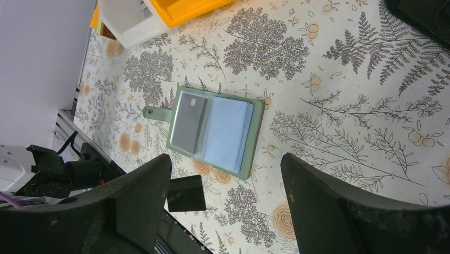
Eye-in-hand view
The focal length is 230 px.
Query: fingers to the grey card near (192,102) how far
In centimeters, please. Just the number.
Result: 21.5
